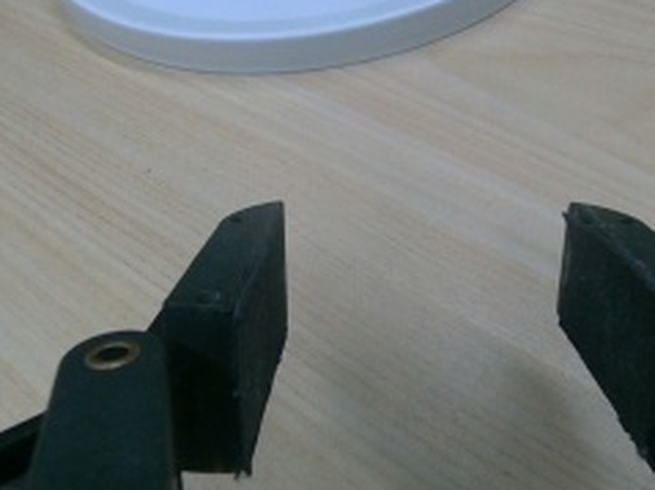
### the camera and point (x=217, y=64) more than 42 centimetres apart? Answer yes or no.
no

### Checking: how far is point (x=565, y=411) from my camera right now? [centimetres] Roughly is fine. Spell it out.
eleven centimetres

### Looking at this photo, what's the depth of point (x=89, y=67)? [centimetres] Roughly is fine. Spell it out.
twenty centimetres

